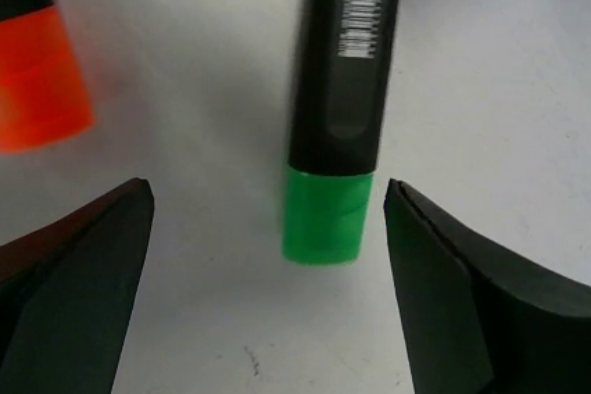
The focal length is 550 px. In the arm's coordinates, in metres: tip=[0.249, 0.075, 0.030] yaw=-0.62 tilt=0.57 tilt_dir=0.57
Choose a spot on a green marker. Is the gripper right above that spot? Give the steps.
Green marker: pixel (343, 82)
Going straight down, the gripper lands at: (254, 161)
Error right in the picture ~ 0.023 m
Error up in the picture ~ 0.028 m
Picture right, in the arm's axes = (cos(yaw), sin(yaw)) = (cos(-0.62), sin(-0.62)) = (0.814, -0.581)
Picture up, in the arm's axes = (-sin(yaw), cos(yaw)) = (0.581, 0.814)
Move = error right * picture right + error up * picture up = 0.023 * (0.814, -0.581) + 0.028 * (0.581, 0.814) = (0.035, 0.009) m
New position = tip + move = (0.249, 0.075) + (0.035, 0.009) = (0.284, 0.084) m
Length of the move = sqrt(0.035**2 + 0.009**2) = 0.036 m
Lined up (within 0.02 m)? 0.036 >= 0.02, so no
